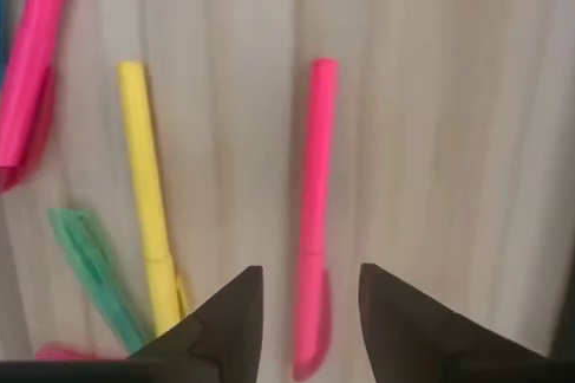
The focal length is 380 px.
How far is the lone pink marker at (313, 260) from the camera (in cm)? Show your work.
True size ≈ 14.2 cm
Edge pixels: (311, 376), (319, 60)
Size in pixels = √((319 - 311)² + (376 - 60)²) = 316 px
Distance = focal length · true size / size in pixels = 380 · 14.2 / 316 = 17.1 cm
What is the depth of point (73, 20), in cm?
13.9
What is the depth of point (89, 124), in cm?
15.1
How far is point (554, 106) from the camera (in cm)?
15.8
